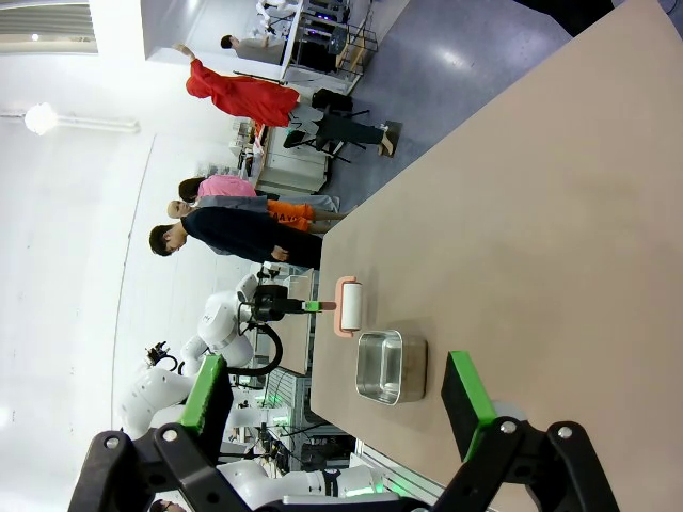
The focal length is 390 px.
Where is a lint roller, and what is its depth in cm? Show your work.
Location: (349, 290)
Edges: (347, 337), (349, 276)
Apparent span = sqrt((349 - 347)**2 + (337 - 276)**2) = 61 px
Real span ~ 13.6 cm
Depth = focal length * real span / apparent span = 390 * 13.6 / 61 = 87.0 cm
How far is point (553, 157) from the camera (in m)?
0.42
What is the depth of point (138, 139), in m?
4.26
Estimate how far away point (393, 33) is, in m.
3.21
